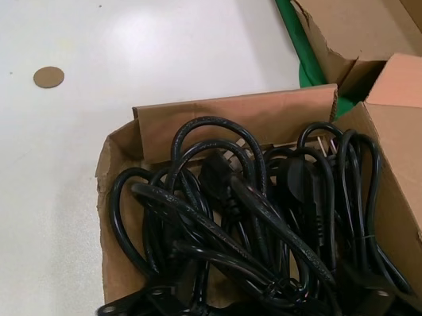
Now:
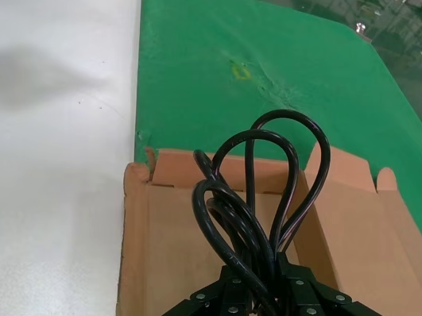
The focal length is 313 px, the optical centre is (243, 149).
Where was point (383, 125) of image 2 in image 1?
out of view
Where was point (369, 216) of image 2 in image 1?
out of view
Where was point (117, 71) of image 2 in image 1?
out of view
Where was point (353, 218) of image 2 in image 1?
out of view
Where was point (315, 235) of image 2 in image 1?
out of view
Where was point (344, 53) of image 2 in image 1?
out of view
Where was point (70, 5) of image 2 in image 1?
out of view
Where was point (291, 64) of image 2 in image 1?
out of view
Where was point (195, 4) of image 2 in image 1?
out of view
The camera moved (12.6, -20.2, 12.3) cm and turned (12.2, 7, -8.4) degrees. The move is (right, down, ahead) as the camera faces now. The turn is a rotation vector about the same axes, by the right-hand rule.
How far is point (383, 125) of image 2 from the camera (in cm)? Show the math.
In image 1: out of view, so can't triangulate
Depth ≈ 61.9 cm
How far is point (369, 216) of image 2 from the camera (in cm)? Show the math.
In image 1: out of view, so can't triangulate
Depth ≈ 44.1 cm
